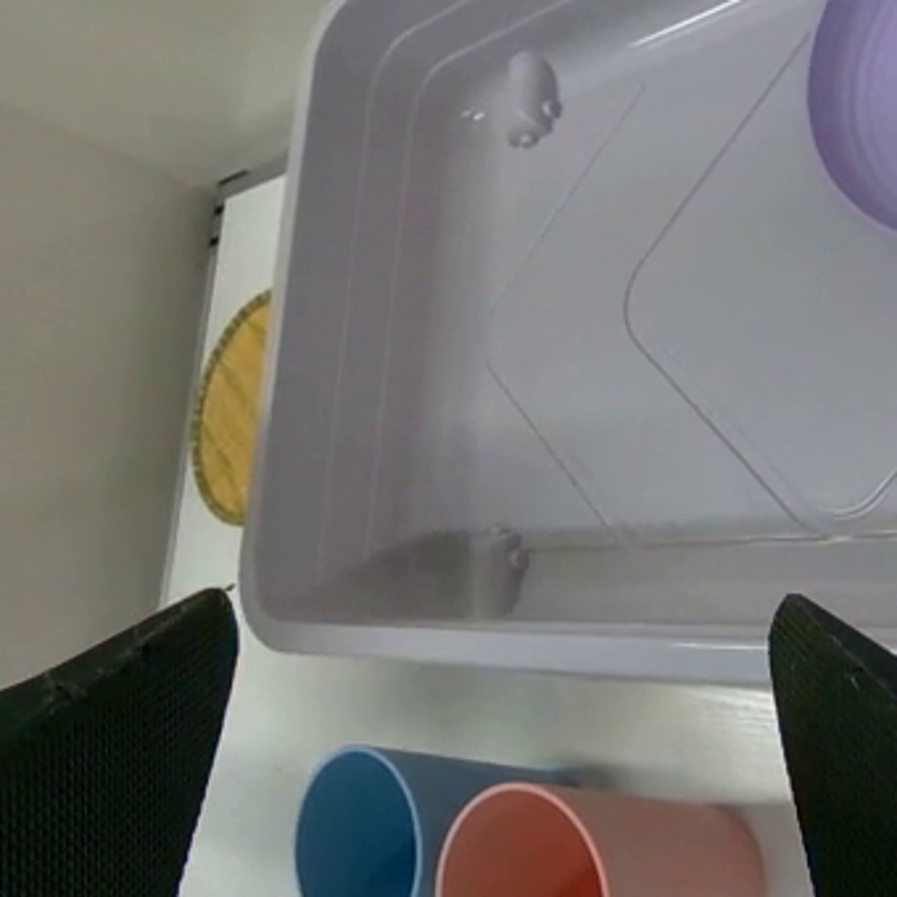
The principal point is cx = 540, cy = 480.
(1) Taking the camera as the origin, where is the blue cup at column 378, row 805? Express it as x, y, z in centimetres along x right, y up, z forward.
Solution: (-7.6, -15.3, 48.6)
